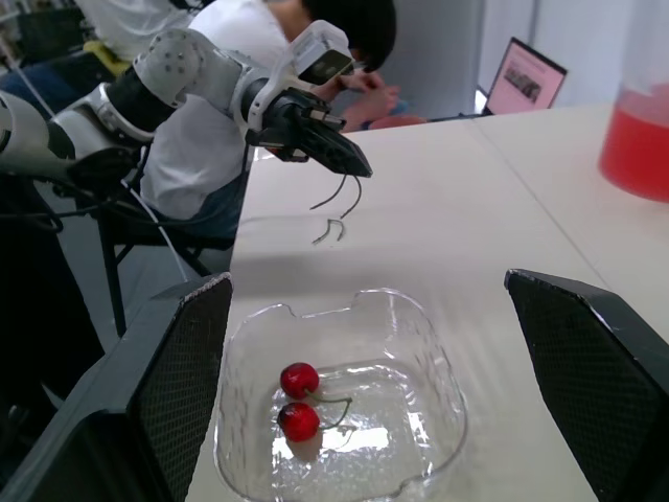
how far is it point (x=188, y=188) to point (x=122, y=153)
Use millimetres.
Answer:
~514 millimetres
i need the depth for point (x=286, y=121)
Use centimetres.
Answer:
~36.2 centimetres
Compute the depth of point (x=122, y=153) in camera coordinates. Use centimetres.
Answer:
~39.8 centimetres
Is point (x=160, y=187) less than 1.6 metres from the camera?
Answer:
yes
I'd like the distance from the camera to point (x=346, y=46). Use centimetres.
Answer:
~35.3 centimetres
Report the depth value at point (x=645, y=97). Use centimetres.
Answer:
~47.0 centimetres
